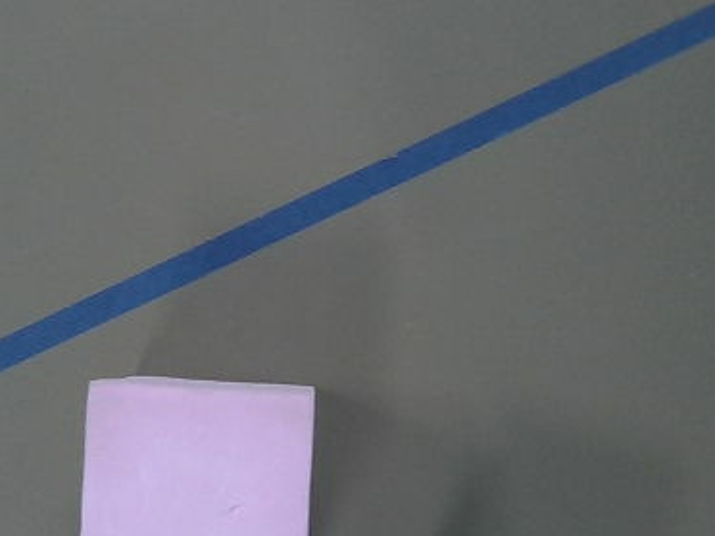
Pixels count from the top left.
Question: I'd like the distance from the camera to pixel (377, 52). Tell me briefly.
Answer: Pixel (377, 52) sits 29.3 centimeters from the camera.

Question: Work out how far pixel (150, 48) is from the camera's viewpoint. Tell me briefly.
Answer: The depth of pixel (150, 48) is 28.8 centimeters.

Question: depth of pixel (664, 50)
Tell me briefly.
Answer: The range from the camera to pixel (664, 50) is 29.8 centimeters.

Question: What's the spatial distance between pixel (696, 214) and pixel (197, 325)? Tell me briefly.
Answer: A straight line from pixel (696, 214) to pixel (197, 325) would be 16.3 centimeters long.

